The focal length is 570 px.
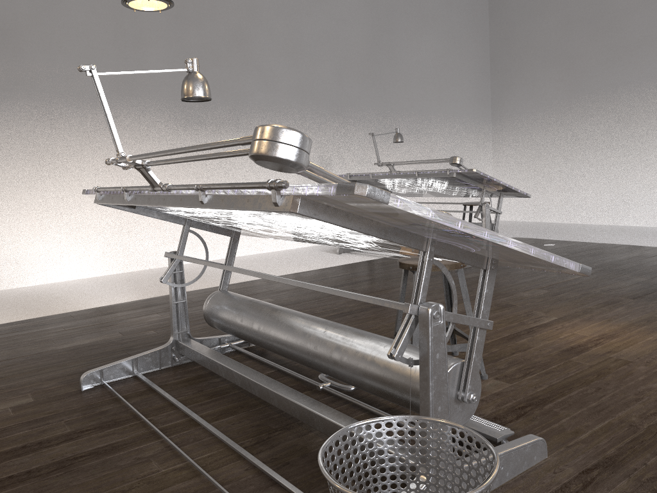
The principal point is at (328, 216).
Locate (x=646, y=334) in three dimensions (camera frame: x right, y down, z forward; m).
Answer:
(1.68, 0.62, 3.01)

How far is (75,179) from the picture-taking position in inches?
223

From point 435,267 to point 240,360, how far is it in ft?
3.76

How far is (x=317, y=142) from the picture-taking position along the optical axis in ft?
24.4

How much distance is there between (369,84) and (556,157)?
3.18 m

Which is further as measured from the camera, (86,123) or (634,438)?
(86,123)

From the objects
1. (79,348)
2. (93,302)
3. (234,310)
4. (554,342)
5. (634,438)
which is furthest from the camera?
(93,302)

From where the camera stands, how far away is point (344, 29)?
7663 millimetres

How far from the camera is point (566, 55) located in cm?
848

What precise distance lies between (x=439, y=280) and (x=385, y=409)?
8.50ft

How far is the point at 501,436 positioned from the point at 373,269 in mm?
3657

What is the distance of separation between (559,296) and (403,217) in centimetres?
310

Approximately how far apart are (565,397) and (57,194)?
4.98 m

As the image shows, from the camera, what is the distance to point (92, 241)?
5.78 m

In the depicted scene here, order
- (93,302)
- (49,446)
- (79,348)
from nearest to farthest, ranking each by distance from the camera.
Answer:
(49,446) < (79,348) < (93,302)

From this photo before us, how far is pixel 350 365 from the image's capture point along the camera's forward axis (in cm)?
194

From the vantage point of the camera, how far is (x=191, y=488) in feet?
5.65

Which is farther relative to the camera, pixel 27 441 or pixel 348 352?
pixel 27 441

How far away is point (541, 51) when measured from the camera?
28.9 ft

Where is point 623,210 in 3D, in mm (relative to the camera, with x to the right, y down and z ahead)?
(4159, -93, 8016)

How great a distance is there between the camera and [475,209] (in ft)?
31.0

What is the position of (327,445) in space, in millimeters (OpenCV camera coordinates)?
(-2, 476, 1183)

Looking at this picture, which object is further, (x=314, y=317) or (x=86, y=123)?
(x=86, y=123)
